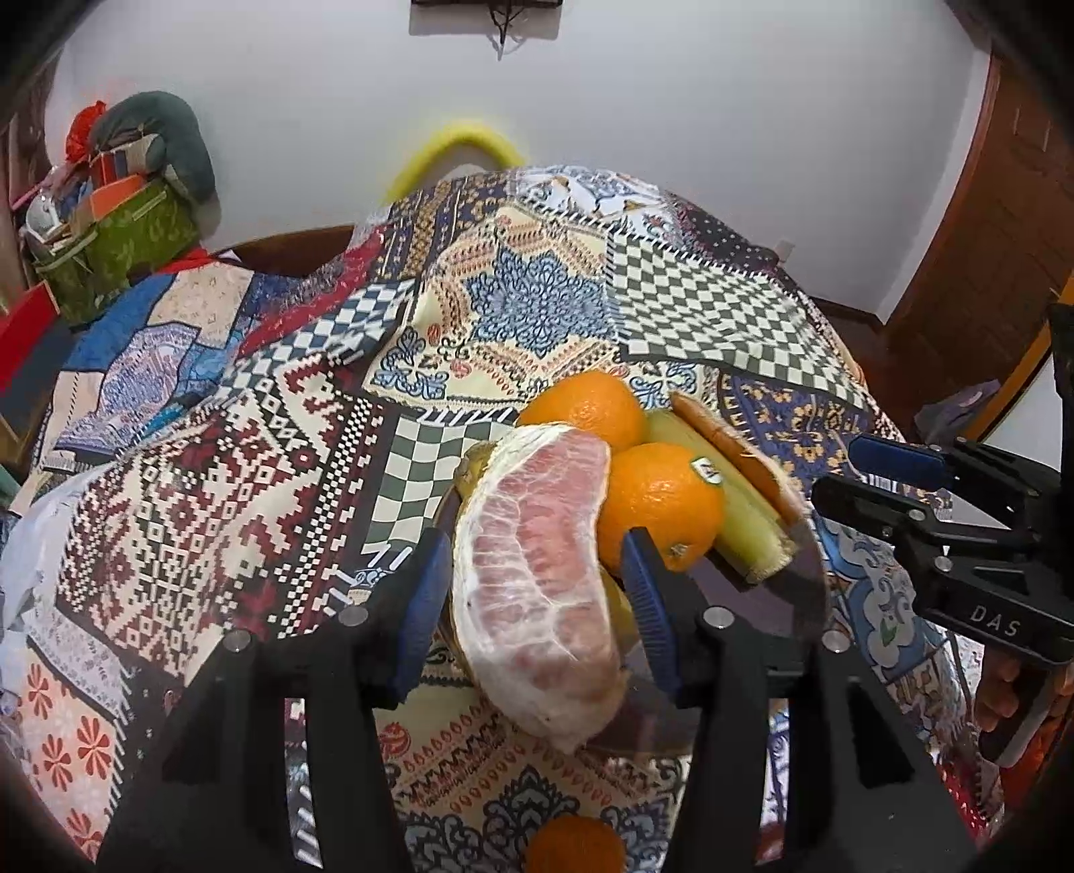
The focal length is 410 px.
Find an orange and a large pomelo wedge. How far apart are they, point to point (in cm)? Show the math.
Orange: pixel (595, 401), depth ≈ 18.3 cm
Large pomelo wedge: pixel (535, 638), depth ≈ 11.4 cm
Gap in the image plane ≈ 8.0 cm
Depth gap = 18.3 - 11.4 = 6.9 cm
Total distance = √(gap in the image plane² + depth gap²) = √(8.0² + 6.9²) = 10.6 cm
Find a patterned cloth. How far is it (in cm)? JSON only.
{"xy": [266, 508], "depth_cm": 16.0}
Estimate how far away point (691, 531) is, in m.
0.150
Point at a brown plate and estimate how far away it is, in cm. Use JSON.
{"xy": [789, 604], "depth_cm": 16.1}
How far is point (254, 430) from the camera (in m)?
0.186
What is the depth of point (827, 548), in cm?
18.9
